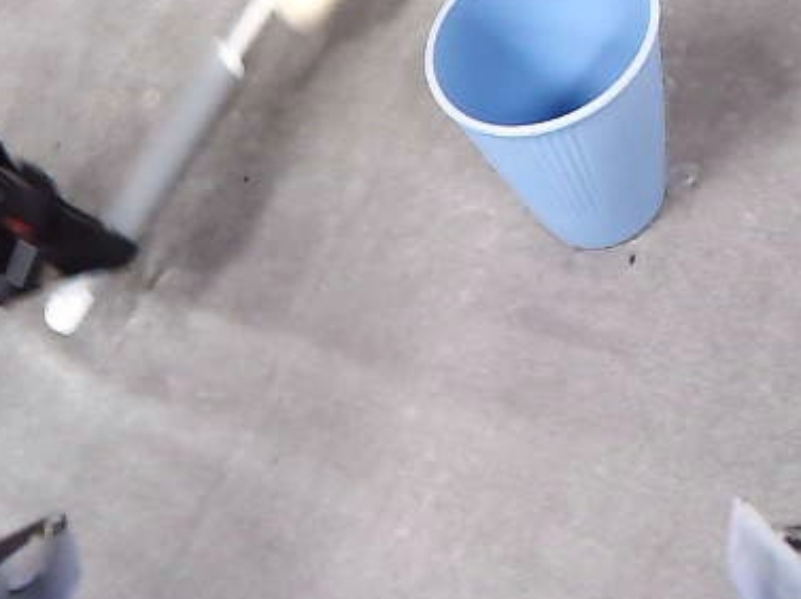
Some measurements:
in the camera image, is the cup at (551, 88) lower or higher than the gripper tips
Higher.
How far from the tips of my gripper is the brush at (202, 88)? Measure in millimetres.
423 millimetres.
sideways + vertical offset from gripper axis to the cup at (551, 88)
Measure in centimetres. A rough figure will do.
Right: 6 centimetres / up: 3 centimetres.
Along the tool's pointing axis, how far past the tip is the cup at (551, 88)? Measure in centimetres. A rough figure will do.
30 centimetres.
